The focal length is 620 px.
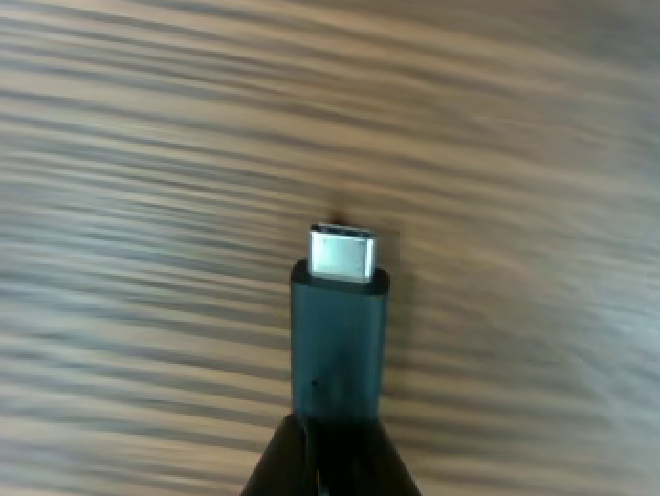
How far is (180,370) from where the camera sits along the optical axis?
0.093 m

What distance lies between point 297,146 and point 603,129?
0.035m

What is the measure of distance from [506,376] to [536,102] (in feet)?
0.132

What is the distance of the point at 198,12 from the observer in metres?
0.066

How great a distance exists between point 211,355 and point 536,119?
2.16 inches

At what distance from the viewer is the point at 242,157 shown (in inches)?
2.93

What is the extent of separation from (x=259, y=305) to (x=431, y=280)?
24 millimetres

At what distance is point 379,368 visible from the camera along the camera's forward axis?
8.6cm

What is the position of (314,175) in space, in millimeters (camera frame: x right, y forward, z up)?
(-2, 75, 9)

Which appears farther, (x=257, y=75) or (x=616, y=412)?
(x=616, y=412)

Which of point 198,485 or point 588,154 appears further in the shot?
point 198,485

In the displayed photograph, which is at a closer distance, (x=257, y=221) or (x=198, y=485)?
(x=257, y=221)

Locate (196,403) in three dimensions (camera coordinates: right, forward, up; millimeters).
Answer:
(-20, 96, -24)

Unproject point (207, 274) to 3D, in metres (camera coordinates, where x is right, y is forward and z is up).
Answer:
(-0.016, 0.084, -0.003)

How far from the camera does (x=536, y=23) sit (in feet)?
0.210

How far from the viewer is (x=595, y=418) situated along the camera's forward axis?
0.302 ft

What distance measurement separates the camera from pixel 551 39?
0.065 m

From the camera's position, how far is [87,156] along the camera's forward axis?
76 mm

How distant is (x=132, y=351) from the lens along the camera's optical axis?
9.2 cm
